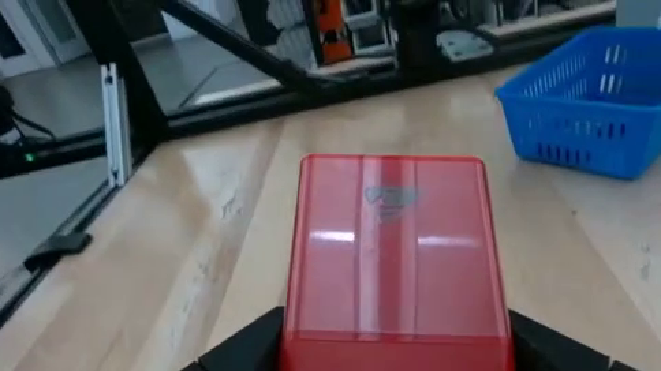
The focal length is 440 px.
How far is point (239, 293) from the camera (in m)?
0.295
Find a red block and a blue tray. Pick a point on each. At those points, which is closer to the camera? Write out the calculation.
Red block: at (398, 334), depth: about 8.3 cm
Blue tray: at (601, 104), depth: about 27.1 cm
Compare the depths: 8.3 < 27.1
Answer: red block
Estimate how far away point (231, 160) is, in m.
0.483
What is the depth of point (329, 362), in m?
0.082
